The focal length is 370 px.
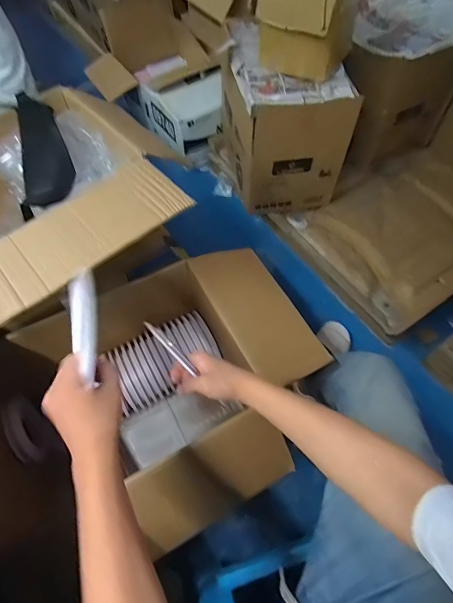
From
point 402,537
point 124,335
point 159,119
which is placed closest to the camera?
point 402,537

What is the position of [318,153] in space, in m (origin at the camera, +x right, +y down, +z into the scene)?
(0.302, -0.488, 1.207)

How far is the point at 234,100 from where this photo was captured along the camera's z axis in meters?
1.27

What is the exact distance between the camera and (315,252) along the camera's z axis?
1.33m

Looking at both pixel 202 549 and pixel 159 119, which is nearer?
pixel 202 549

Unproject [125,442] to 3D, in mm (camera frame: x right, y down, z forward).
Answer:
(-299, 419, 1083)

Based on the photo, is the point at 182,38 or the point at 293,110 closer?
the point at 293,110

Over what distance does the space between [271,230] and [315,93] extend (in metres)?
0.54

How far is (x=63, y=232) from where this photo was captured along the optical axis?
708 millimetres

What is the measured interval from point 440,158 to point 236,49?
96.0 cm

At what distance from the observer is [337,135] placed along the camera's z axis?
3.804 feet

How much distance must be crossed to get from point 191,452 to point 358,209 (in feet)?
4.17

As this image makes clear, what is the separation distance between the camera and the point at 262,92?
1064 millimetres

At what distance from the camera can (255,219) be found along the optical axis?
1541mm

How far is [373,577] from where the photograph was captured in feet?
1.46

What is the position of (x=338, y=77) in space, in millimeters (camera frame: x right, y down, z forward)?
(336, -672, 1097)

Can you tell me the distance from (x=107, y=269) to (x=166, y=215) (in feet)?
0.93

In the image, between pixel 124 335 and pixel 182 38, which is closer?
pixel 124 335

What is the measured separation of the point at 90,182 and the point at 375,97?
1.06 m

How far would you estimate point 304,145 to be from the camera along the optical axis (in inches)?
46.10

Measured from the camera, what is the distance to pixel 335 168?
1265 millimetres

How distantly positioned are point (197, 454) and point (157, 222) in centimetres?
46.1

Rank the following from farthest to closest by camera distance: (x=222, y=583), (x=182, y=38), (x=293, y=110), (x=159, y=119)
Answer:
(x=182, y=38) > (x=159, y=119) > (x=293, y=110) > (x=222, y=583)
